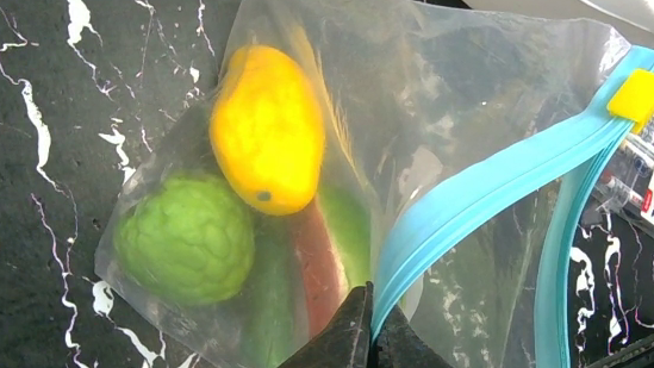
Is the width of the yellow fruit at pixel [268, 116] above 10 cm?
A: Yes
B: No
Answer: B
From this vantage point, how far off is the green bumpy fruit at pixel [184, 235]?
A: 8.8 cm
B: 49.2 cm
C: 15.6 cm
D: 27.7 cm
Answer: D
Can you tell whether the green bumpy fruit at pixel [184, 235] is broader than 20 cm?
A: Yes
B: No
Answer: B
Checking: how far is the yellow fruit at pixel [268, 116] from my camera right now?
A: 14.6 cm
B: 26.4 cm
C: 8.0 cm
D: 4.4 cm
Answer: B
